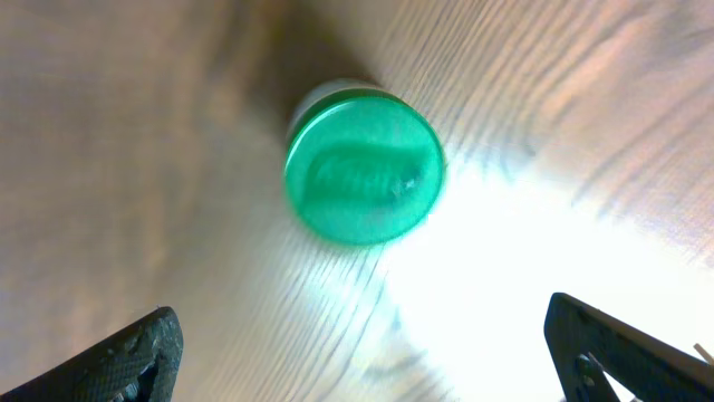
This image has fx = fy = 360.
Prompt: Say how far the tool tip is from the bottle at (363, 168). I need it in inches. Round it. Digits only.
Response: 3

